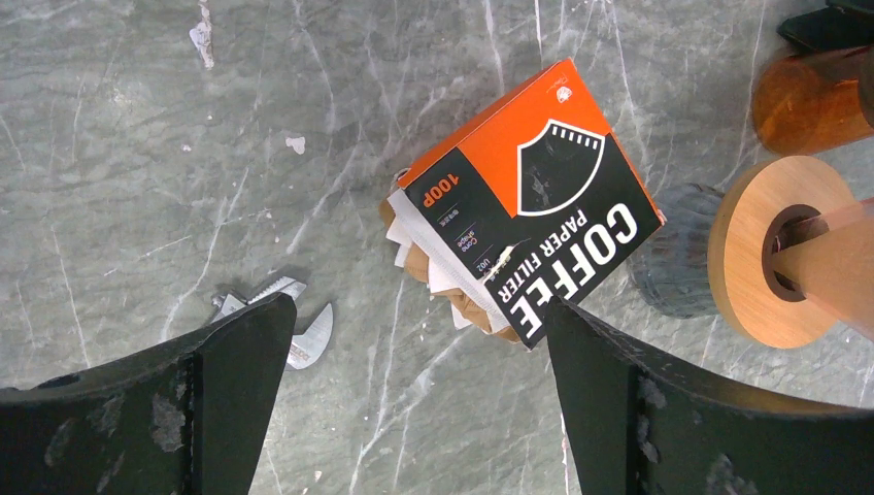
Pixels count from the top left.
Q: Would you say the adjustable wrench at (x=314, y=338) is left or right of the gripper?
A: left
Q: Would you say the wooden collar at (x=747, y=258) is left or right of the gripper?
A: right
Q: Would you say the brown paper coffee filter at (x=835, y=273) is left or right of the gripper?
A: right
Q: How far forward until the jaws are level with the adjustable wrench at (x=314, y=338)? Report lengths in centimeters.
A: 5.2 cm
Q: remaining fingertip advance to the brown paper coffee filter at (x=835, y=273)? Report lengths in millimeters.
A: 59 mm
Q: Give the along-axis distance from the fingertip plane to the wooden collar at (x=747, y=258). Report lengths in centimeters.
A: 8.2 cm
